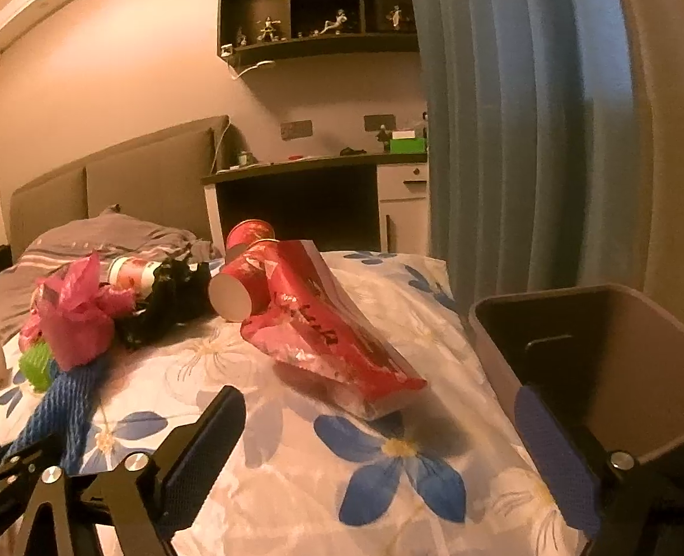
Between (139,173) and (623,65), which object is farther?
(139,173)

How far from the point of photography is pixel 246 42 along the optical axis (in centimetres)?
143.5

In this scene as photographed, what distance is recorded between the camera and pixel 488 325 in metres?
0.324

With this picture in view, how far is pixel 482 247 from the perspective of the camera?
0.881 meters

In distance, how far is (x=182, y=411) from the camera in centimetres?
21.0

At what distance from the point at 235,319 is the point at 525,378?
1.072 feet

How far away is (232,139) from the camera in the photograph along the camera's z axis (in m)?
1.707

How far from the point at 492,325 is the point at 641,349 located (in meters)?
0.192

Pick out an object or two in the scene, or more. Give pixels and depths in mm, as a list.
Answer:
- red snack wrapper [324,333]: 180 mm
- desk [318,166]: 1326 mm
- brown bin [632,367]: 290 mm
- blue curtain [492,126]: 723 mm

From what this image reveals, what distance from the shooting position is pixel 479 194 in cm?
85.3

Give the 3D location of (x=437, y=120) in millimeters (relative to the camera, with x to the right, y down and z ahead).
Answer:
(325, -563, 1102)

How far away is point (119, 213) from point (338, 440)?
6.110ft

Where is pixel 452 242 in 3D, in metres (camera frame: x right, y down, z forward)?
(0.365, -0.120, 1.107)

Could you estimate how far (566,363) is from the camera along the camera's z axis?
34.5cm

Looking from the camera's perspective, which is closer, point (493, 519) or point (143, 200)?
point (493, 519)

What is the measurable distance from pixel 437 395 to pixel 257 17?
196.6cm

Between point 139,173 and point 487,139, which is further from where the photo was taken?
point 139,173

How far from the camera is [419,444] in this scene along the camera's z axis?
7.58 inches
